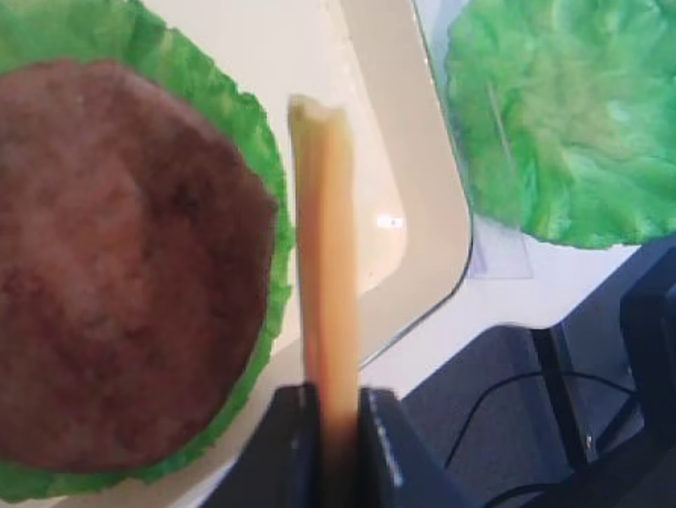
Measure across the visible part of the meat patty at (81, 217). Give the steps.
Physical span: about 8.2 cm
Opposite edges: (1, 459), (130, 72)
Apparent span = sqrt((130 - 1)^2 + (459 - 72)^2) = 408 px
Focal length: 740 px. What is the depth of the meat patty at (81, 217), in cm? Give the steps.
Distance from the camera = focal length * physical span / apparent span = 740 * 8.2 / 408 = 14.9 cm
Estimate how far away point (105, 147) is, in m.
0.154
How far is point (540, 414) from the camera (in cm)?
163.6
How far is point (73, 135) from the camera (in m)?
0.149
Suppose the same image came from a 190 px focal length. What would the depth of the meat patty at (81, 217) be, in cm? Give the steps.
Distance from the camera = focal length * physical span / apparent span = 190 * 8.2 / 408 = 3.8 cm
